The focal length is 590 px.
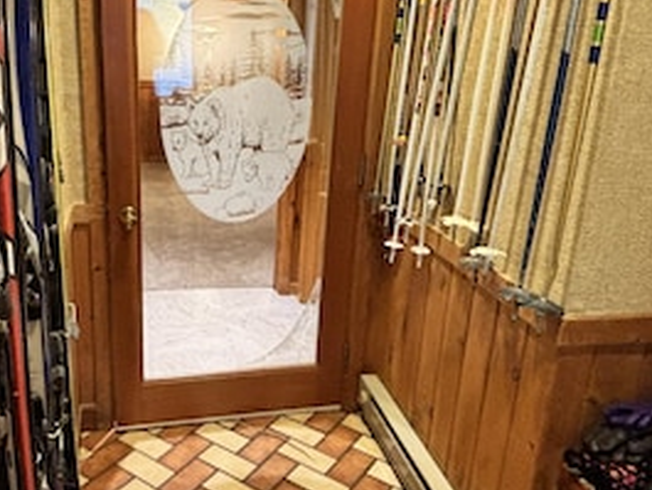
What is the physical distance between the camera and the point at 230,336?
2562mm

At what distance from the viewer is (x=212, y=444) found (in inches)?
88.6

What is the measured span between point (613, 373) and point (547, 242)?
0.34m

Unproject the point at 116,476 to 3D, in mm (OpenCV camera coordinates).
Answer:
(-747, 805, 2000)

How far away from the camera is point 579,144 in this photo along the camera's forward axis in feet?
4.63

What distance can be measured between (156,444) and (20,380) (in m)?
1.55

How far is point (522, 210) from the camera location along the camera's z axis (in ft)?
5.17

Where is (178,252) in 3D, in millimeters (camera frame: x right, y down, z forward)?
(-629, 28, 2370)

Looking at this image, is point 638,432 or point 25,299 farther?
point 638,432

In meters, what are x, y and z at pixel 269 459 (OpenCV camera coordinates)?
(-0.24, 0.78, 2.21)

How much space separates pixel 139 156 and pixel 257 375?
3.32 ft

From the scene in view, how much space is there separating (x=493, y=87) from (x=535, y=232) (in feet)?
1.36

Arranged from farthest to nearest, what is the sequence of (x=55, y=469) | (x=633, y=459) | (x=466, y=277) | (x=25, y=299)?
(x=466, y=277) > (x=633, y=459) > (x=55, y=469) > (x=25, y=299)

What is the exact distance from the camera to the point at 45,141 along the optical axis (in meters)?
1.19

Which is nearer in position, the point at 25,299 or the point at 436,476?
the point at 25,299

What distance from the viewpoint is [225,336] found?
2.56 m

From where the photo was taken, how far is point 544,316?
1.50m

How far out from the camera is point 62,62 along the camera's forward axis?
5.89 feet

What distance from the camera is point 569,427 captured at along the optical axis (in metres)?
1.56

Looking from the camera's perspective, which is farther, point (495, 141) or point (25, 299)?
point (495, 141)

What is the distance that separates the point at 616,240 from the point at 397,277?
0.98m

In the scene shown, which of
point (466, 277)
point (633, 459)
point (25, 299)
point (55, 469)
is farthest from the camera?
point (466, 277)

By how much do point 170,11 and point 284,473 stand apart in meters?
1.65
